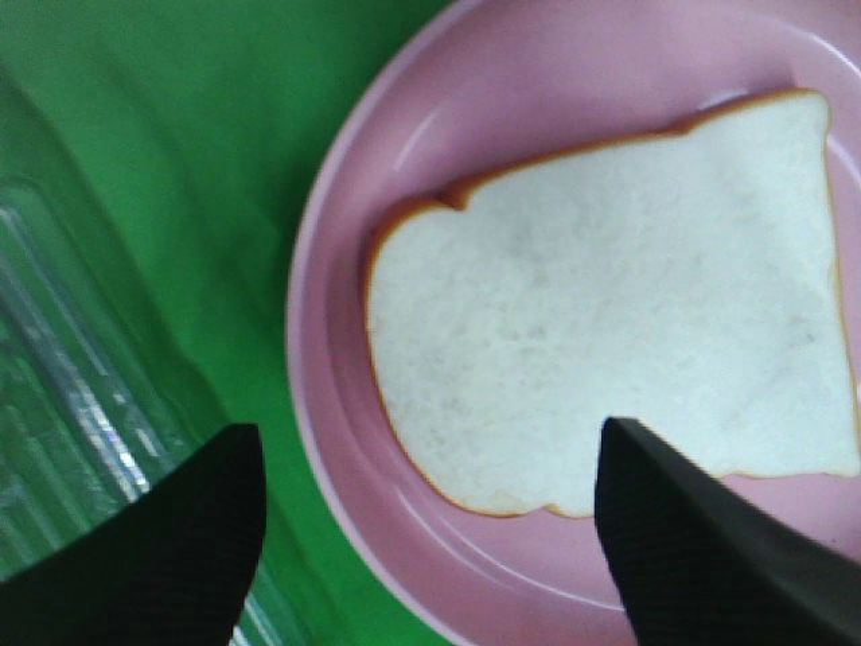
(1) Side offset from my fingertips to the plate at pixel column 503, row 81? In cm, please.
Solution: 2.1 right
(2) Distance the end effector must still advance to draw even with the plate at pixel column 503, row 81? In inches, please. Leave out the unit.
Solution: 3.2
